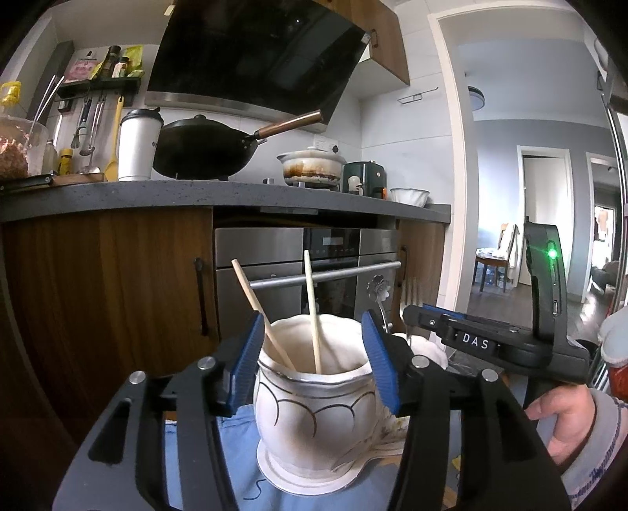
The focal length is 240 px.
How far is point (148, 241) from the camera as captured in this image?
349 mm

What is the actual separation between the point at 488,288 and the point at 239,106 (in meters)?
3.30

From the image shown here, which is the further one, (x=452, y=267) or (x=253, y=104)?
(x=452, y=267)

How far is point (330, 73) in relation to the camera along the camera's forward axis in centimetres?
92.1

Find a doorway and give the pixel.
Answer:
(546, 220)

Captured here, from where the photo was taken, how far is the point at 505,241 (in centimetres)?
239.1

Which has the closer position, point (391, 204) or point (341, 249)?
point (341, 249)

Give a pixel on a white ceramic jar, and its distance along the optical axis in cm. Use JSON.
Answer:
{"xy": [314, 397], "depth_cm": 11.7}

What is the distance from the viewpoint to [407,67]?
1.02 metres

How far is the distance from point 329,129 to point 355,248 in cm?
91.6

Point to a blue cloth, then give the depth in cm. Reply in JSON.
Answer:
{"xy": [236, 460], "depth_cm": 16.5}

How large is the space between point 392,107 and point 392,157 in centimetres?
32.8

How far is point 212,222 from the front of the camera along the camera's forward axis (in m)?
0.43

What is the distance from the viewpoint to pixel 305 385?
0.373 feet

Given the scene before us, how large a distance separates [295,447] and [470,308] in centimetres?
247.1

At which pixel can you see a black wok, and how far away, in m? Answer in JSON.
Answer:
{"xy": [208, 146], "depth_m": 0.536}

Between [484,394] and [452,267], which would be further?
[452,267]

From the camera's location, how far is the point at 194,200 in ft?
1.20

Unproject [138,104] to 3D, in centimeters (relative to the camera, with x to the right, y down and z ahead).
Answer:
(-69.7, -61.9, 63.7)

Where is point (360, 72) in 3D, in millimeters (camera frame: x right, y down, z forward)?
(271, -1003, 1009)

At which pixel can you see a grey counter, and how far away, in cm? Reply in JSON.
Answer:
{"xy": [220, 193], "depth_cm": 39.2}

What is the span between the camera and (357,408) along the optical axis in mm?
122
